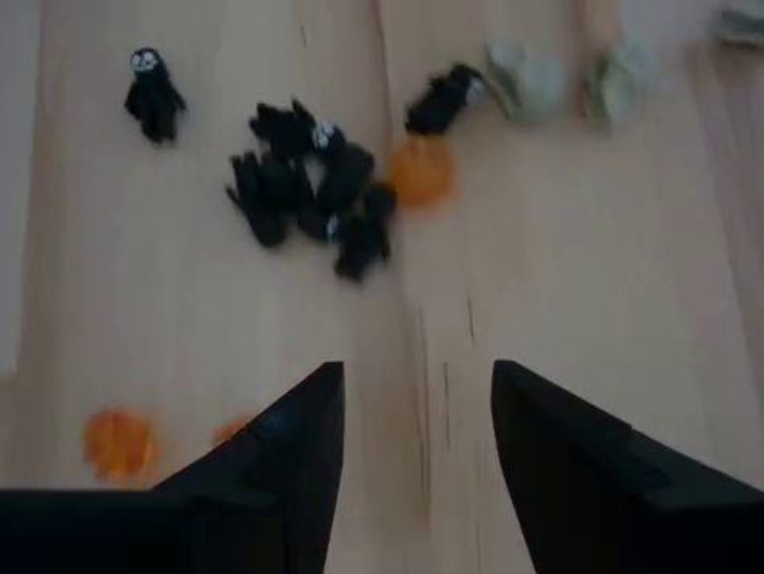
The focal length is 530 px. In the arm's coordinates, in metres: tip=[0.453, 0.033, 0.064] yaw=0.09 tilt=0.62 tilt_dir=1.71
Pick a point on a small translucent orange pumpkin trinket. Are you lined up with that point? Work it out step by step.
Small translucent orange pumpkin trinket: pixel (422, 160)
Where the gripper would land if it went straight down: (399, 403)
Offset right in the image ≈ 0.008 m
Offset up in the image ≈ 0.080 m
Image right, in the arm's axes = (cos(yaw), sin(yaw)) = (cos(0.09), sin(0.09)) = (0.996, 0.090)
Image up, in the arm's axes = (-sin(yaw), cos(yaw)) = (-0.090, 0.996)
Move = offset right × image right + offset up × image up = 0.008 × (0.996, 0.090) + 0.080 × (-0.090, 0.996) = (0.001, 0.080) m
Goal = tip + move = (0.453, 0.033) + (0.001, 0.080) = (0.454, 0.113) m
Length of the move = √(0.001² + 0.080²) = 0.080 m
Lined up (within 0.02 m)? 0.080 ≥ 0.02, so no
